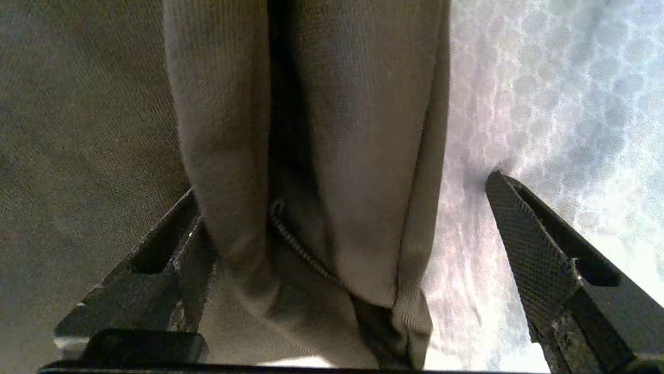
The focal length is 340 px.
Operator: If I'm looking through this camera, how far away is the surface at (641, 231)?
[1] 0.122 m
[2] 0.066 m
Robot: [1]
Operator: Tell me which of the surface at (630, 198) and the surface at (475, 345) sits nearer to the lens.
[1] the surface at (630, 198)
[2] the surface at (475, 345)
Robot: [1]
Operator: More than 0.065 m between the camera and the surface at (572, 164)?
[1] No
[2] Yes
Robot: [2]
